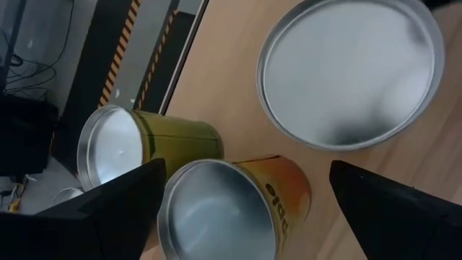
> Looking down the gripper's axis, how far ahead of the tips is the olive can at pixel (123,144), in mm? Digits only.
32
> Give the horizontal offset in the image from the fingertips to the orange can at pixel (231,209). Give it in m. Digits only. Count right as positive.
-0.011
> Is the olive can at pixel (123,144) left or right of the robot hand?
left
